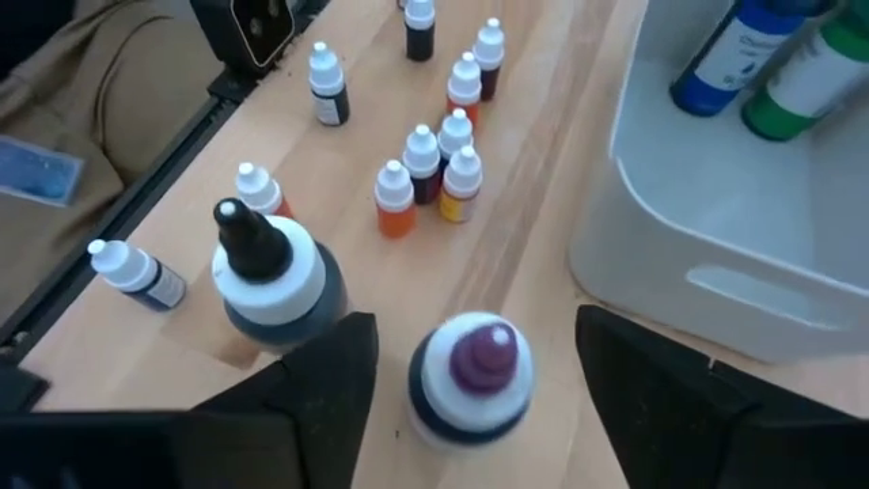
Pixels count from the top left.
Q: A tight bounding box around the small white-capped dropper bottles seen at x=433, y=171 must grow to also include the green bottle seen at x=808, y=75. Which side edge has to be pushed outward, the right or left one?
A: Right.
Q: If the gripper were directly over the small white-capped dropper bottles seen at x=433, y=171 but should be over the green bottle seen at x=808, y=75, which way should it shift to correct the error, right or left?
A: Right.
